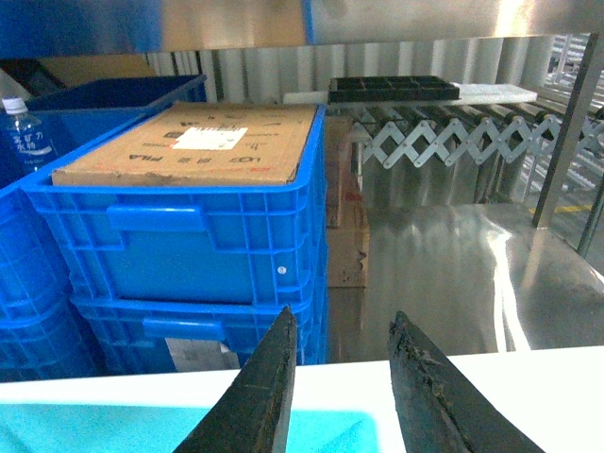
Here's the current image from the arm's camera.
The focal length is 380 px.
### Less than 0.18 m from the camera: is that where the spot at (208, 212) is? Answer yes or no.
no

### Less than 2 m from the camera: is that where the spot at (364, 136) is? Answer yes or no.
yes

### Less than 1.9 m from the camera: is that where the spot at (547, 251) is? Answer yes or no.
yes

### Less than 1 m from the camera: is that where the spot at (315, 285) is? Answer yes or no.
yes

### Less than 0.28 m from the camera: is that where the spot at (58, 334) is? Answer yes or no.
no

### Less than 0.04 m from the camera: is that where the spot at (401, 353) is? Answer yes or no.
no

